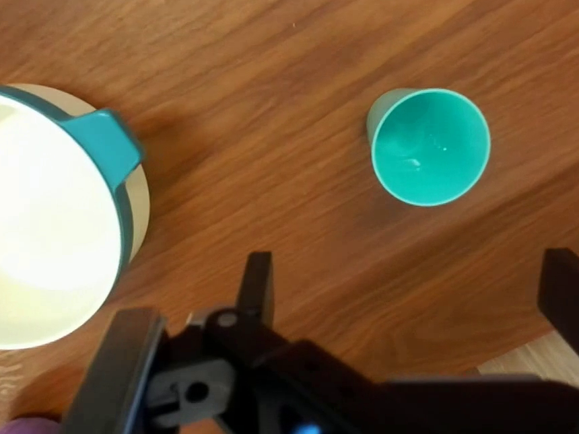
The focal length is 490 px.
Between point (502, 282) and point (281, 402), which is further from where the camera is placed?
point (502, 282)

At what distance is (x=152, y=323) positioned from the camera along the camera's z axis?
0.113 m

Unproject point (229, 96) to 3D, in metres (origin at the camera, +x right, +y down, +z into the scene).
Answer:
(-0.032, -0.064, 0.267)

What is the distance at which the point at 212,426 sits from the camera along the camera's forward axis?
0.341 m

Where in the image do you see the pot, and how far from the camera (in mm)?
[4,214], 296 mm

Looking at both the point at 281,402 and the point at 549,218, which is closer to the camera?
the point at 281,402

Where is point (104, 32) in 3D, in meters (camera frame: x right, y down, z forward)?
(-0.094, -0.094, 0.259)

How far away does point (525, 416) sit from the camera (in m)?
0.084

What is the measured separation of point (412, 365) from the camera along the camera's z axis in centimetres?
31.6

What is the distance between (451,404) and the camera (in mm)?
87

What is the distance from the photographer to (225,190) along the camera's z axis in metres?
0.285

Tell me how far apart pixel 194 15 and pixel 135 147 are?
3.22 inches

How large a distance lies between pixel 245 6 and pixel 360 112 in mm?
80

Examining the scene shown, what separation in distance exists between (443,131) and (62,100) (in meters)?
0.188

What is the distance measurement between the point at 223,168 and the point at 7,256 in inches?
5.39

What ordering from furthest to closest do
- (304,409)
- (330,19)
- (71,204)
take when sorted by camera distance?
(71,204) → (330,19) → (304,409)

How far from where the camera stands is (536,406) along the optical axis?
8.6 cm

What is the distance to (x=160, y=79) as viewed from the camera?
26.6 cm
